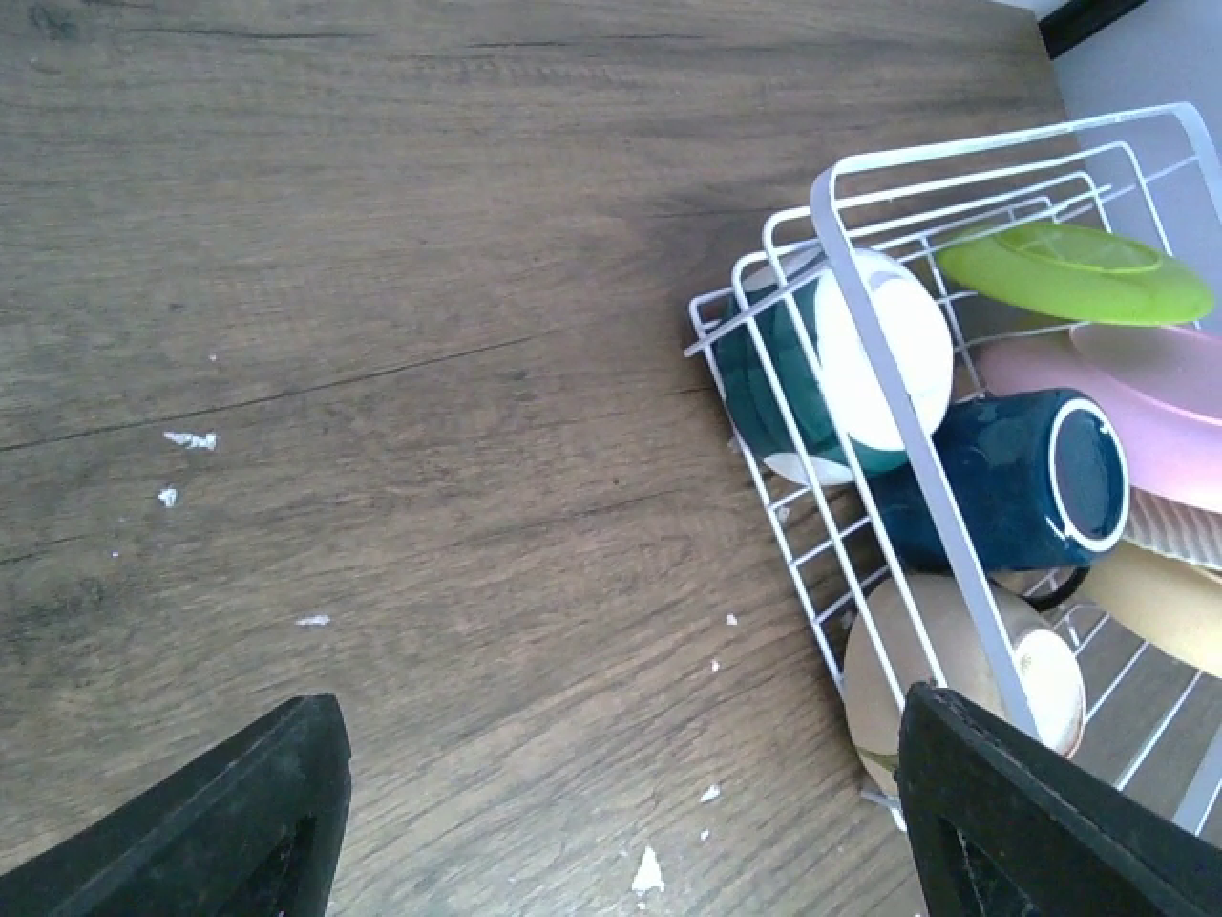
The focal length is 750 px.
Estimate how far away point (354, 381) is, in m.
0.27
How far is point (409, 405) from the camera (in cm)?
28.3
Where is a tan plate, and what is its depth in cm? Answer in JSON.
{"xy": [1169, 600], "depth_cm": 37.8}
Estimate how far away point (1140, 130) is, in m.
0.66
